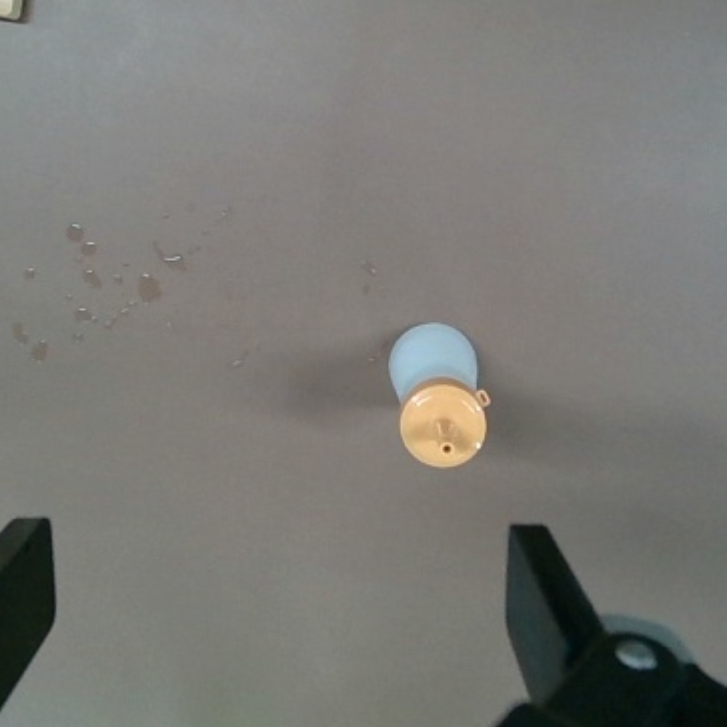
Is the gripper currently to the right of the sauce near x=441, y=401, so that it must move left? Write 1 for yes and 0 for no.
0

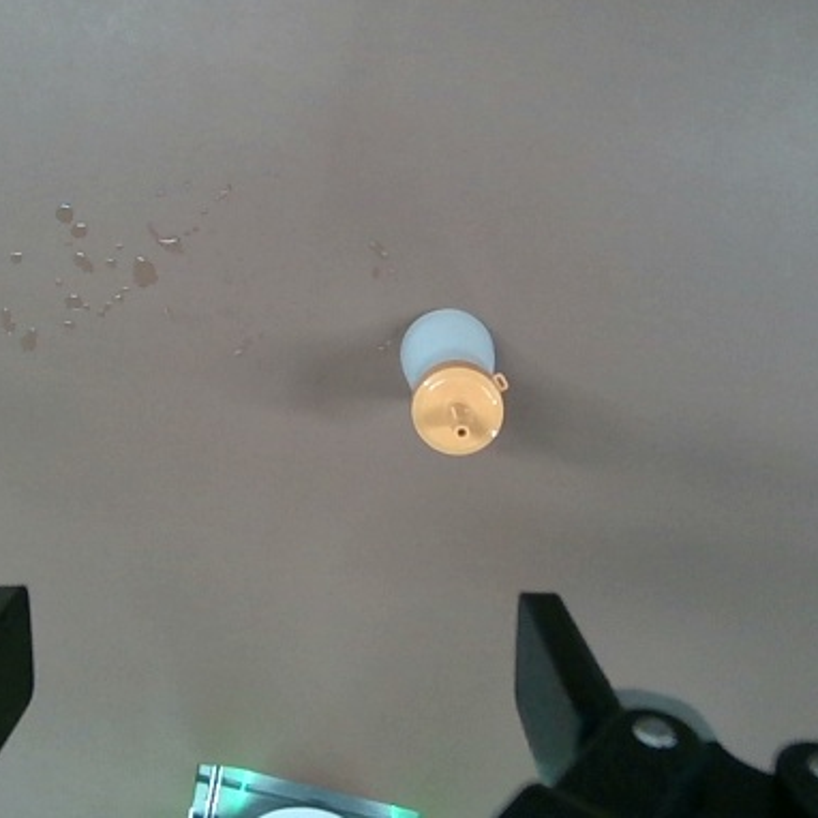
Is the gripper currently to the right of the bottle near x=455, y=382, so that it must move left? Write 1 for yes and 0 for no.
0

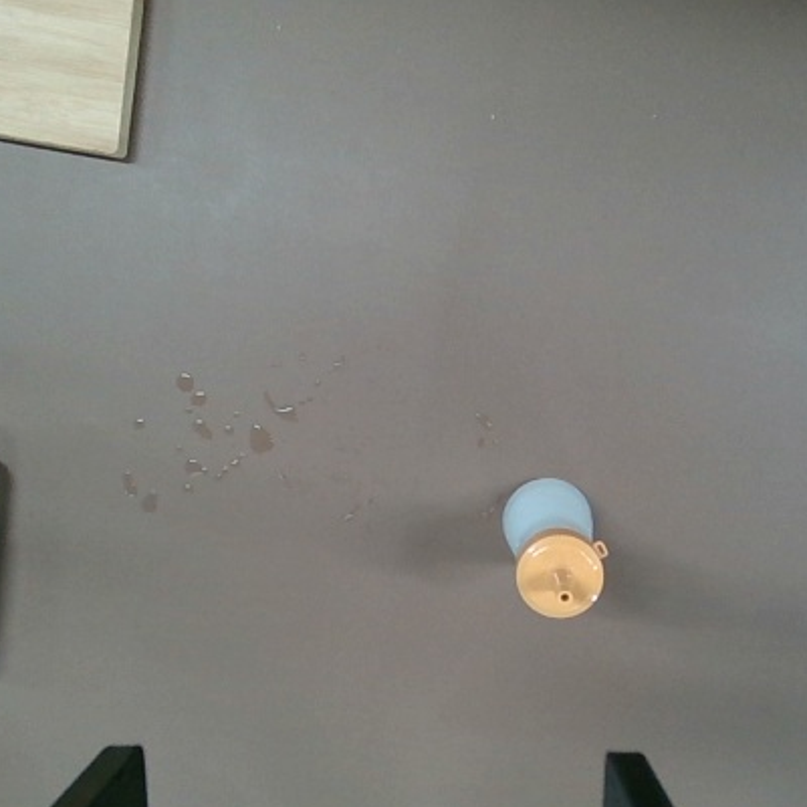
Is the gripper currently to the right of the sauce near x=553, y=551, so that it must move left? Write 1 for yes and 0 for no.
0

